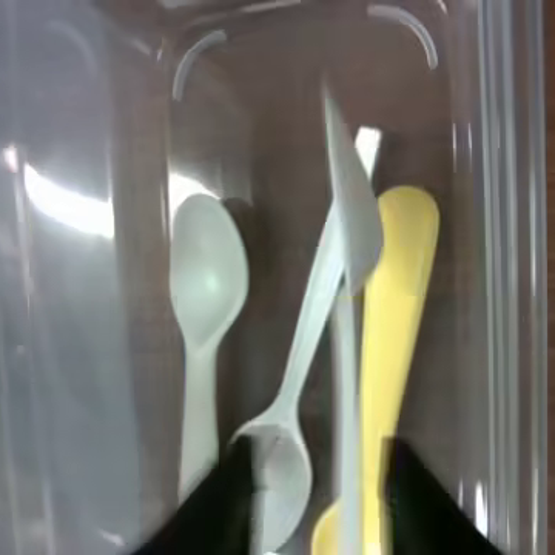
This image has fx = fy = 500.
Along the image's horizontal, which way should someone push the yellow plastic spoon @ (398, 310) to move it toward the shorter white spoon @ (205, 278), left or right? Answer: left
If the shorter white spoon @ (205, 278) were knocked directly away from the yellow plastic spoon @ (398, 310), would it slide toward the right or left edge of the picture? Answer: left
